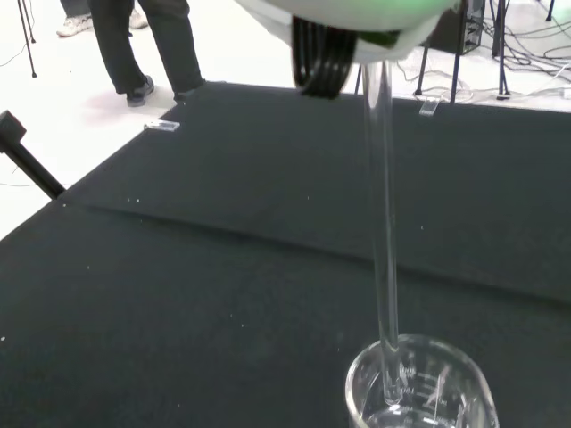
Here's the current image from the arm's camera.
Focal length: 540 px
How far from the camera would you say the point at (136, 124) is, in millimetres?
Somewhere near 2184 mm.
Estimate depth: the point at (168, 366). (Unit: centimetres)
Its depth is about 40.3 cm.
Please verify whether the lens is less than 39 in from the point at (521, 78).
No
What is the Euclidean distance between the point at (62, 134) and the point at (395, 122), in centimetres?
~179.5 cm
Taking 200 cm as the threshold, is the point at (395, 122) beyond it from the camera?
No
